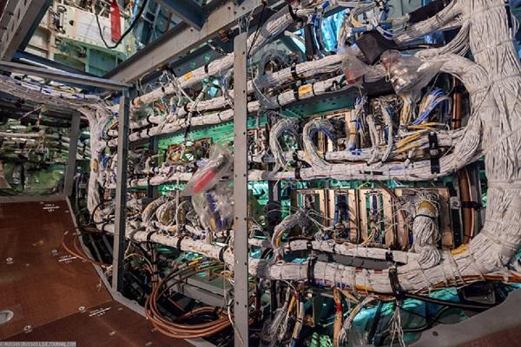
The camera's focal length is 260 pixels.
(1) Tell me if the vertical metal post at (121, 193) is beyond 100 centimetres from the camera. Reply YES or NO.
Solution: YES
(2) how far behind the clear plastic wrap at (409, 73), depth-wise, is the point at (194, 103)?
Solution: about 77 centimetres
(3) What's the camera's distance to the black cable tie at (434, 153)?
Solution: about 115 centimetres
(4) Could you tell me how far apart the vertical metal post at (121, 193) and the clear plastic wrap at (409, 73) really are?
Solution: about 190 centimetres
(5) Can you tell how much farther the camera is from the point at (98, 114) than from the point at (333, 158)?
Solution: about 119 centimetres
(6) How much distance separates the camera from the point at (430, 68)?
Solution: about 112 centimetres
